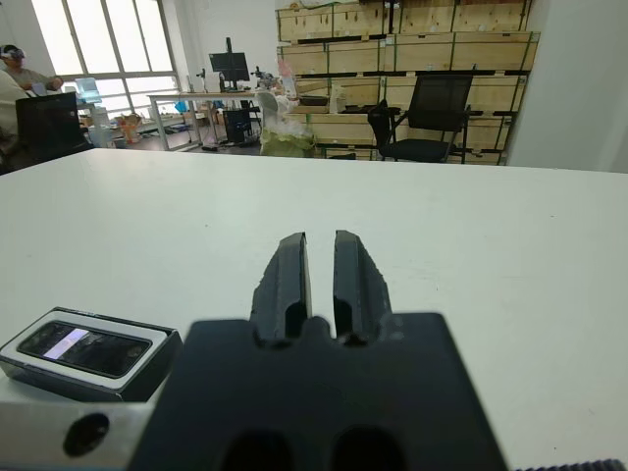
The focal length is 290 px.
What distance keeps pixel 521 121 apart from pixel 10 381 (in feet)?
9.74

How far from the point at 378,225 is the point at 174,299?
24.2cm

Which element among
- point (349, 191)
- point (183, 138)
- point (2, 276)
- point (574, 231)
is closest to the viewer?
point (2, 276)

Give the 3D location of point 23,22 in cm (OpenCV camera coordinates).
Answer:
(-320.5, -244.8, 283.3)

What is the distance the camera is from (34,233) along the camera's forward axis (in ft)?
1.25

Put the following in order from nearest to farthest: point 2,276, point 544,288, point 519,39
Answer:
point 544,288
point 2,276
point 519,39

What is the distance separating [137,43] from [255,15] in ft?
6.43

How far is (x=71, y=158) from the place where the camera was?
0.73m

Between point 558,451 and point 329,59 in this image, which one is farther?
point 329,59

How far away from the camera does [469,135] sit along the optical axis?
8.550ft

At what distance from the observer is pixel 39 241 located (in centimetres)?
35.7

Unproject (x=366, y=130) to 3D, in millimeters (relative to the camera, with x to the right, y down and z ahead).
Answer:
(397, -1135, 2731)

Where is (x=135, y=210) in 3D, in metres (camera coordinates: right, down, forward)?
(-0.281, -0.062, 0.433)

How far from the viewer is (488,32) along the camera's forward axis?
7.438ft

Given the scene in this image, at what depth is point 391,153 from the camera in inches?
89.03

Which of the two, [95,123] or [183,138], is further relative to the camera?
[183,138]

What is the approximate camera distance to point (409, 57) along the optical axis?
98.95 inches

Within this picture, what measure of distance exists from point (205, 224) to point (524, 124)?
2731 millimetres

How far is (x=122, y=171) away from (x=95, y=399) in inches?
23.71

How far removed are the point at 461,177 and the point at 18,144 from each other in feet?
8.03

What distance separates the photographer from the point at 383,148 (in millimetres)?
2328

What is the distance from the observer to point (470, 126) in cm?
257.6

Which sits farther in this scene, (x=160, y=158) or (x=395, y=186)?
(x=160, y=158)
